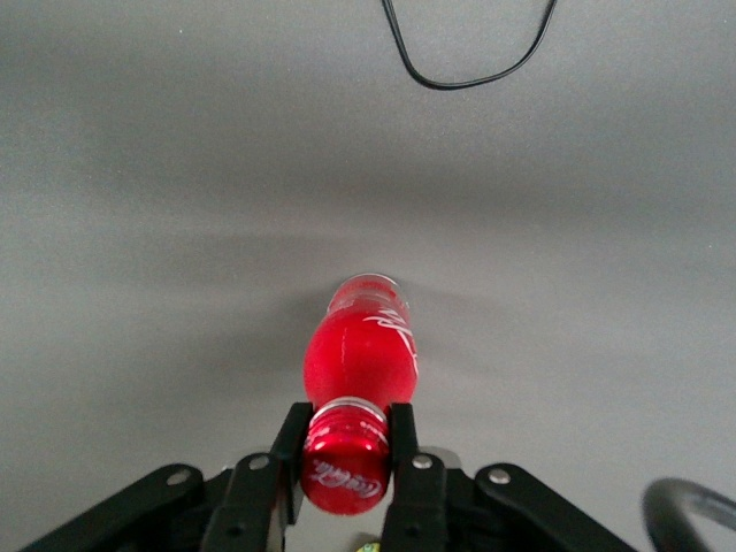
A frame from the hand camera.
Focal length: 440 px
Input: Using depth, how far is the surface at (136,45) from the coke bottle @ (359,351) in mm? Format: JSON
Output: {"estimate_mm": 238}
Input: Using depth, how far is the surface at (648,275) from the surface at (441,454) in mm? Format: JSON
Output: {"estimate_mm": 192}
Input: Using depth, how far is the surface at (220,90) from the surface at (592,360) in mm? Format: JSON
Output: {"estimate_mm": 306}
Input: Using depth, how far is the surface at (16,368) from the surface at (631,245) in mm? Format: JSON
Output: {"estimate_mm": 423}
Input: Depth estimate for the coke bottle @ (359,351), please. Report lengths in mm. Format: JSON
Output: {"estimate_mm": 166}
